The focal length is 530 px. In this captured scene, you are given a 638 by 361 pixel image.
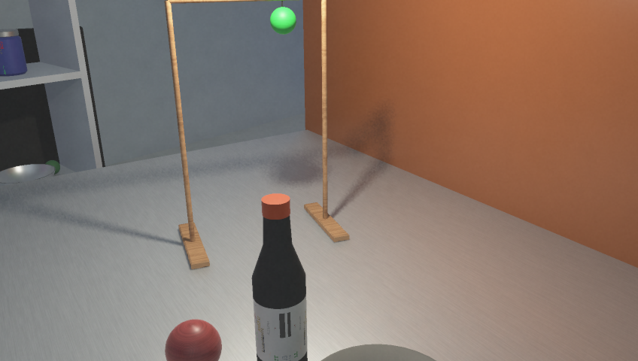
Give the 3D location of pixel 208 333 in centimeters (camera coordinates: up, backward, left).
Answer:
(-18.0, -62.7, 13.0)

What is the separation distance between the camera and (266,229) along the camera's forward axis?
0.56 meters

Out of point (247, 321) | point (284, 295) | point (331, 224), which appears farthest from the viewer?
point (331, 224)

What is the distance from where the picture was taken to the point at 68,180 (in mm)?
1271

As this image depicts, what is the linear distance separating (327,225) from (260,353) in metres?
0.42

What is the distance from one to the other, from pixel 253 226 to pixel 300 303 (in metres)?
0.46

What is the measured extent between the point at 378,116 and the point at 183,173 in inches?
24.10

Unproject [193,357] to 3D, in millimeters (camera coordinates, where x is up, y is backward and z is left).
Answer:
(-202, -609, 143)

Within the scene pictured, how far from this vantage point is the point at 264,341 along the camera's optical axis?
1.957 feet

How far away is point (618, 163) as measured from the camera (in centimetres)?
86.1

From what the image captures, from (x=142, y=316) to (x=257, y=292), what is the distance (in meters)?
0.27

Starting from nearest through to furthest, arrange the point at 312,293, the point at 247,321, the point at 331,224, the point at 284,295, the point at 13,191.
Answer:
1. the point at 284,295
2. the point at 247,321
3. the point at 312,293
4. the point at 331,224
5. the point at 13,191

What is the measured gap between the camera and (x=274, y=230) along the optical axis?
1.831 feet

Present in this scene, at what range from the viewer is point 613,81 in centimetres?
84.2

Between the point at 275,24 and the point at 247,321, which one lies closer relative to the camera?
the point at 247,321

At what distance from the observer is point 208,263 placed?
0.88m

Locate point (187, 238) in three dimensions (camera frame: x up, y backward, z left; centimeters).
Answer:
(-10.3, -95.8, 23.6)

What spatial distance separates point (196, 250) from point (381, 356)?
40.1cm

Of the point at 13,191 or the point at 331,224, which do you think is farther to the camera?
the point at 13,191

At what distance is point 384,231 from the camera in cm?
100.3

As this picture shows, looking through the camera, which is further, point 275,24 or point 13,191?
point 13,191

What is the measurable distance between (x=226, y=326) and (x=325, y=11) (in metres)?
0.53

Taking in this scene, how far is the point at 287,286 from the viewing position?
56.9 cm
